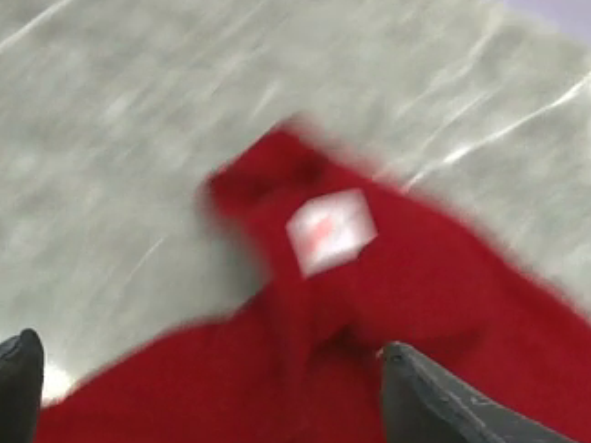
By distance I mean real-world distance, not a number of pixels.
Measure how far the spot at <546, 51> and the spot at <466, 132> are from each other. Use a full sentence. Measured point to point, the spot at <546, 51> and the spot at <466, 132> are 88 millimetres apart.
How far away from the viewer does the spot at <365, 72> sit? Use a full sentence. The image puts the spot at <365, 72> at a depth of 441 millimetres.
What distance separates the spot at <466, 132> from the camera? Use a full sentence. In camera coordinates, the spot at <466, 132> has a depth of 444 millimetres.
